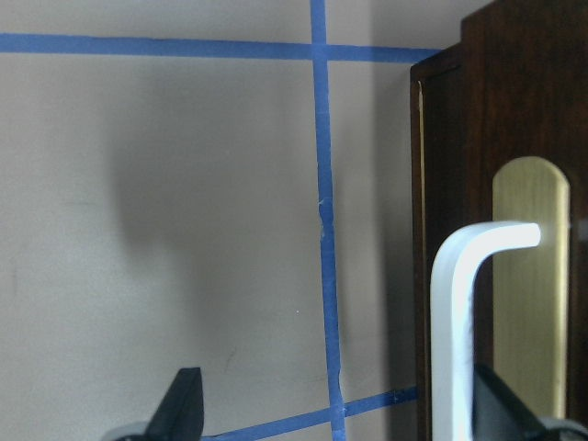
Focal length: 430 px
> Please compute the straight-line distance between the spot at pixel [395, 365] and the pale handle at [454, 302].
19.9 cm
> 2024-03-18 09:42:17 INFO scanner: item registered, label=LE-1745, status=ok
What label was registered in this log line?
The registered label was LE-1745.
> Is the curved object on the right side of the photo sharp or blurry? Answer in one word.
Blurry
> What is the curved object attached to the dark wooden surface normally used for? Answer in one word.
Opening
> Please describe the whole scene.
A pale tiled surface with blue lines between the tiles fills most of the view. On the right is a dark brown wooden piece with a gold-coloured plate and a white curved handle. Dark gripper parts show along the bottom edge.
